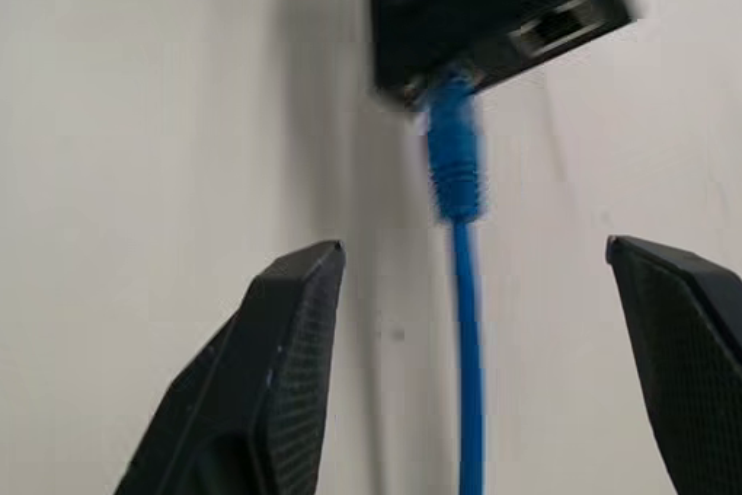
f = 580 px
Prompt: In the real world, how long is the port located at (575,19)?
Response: Approx. 0.021 metres.

